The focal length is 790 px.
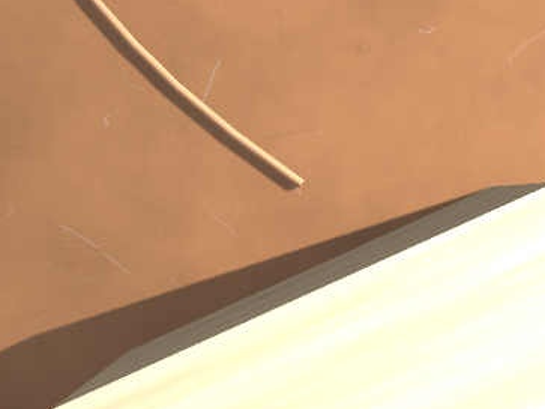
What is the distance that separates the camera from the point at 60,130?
0.28 meters

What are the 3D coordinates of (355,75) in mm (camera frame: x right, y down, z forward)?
(29, -45, 274)

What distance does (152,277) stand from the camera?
0.28 metres

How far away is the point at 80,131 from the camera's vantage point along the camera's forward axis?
282 mm

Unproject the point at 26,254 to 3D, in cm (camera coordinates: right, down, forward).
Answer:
(-8.7, 1.8, 28.3)

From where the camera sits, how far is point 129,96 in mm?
280

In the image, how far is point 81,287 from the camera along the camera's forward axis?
282 mm

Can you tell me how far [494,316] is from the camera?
193 mm

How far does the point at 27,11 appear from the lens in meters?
0.28

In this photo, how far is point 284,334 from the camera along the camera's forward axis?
0.20m
